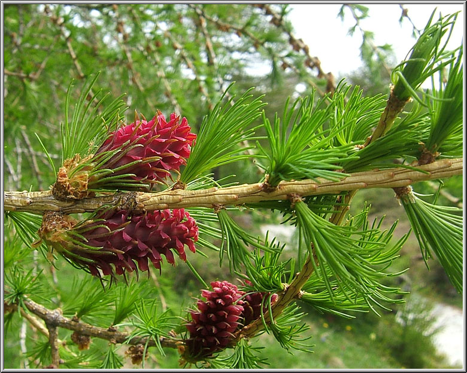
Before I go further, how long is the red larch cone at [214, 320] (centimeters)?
Around 1.8 cm long.
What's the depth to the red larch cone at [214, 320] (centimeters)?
Roughly 11.5 cm from the viewpoint.
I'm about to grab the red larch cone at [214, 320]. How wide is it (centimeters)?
The red larch cone at [214, 320]: about 1.0 cm.
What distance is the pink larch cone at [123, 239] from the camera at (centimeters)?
9.9 cm from the camera.
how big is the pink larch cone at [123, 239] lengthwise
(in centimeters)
It comes to about 2.7 cm.
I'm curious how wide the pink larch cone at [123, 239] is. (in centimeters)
It's about 1.1 cm across.
